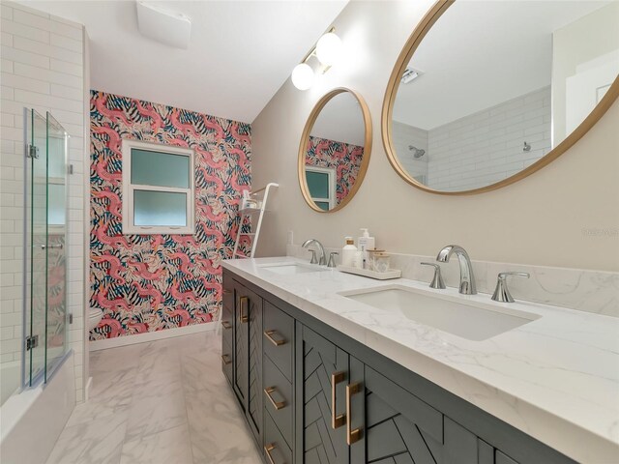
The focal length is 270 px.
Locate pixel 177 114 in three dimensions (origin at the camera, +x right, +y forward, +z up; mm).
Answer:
(-1441, 2947, 1282)

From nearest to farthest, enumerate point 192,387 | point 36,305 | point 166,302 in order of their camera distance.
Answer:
point 36,305 < point 192,387 < point 166,302

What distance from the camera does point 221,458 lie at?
1308mm

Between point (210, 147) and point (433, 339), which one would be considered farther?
point (210, 147)

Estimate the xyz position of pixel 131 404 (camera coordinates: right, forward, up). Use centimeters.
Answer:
(-114, 173, -110)

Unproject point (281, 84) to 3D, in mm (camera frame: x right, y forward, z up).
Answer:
(-256, 2506, 1368)

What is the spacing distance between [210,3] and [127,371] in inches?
106

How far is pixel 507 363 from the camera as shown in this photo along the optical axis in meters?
0.41

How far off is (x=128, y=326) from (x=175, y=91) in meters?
2.35

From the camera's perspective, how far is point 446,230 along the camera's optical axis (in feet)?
3.45

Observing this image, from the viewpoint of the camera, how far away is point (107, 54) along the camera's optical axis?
2.07m

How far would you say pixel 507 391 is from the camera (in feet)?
1.13

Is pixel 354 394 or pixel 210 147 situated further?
pixel 210 147

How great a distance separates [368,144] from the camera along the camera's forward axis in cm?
143

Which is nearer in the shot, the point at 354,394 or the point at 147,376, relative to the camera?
the point at 354,394

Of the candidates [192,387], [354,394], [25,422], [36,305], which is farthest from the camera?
[192,387]

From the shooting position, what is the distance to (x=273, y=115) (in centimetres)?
270

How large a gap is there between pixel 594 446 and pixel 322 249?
1.49 meters

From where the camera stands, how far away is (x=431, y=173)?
112cm

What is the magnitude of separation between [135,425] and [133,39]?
252cm

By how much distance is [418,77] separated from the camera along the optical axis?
47.0 inches

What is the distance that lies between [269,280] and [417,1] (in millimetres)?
1362

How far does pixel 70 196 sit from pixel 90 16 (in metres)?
1.17
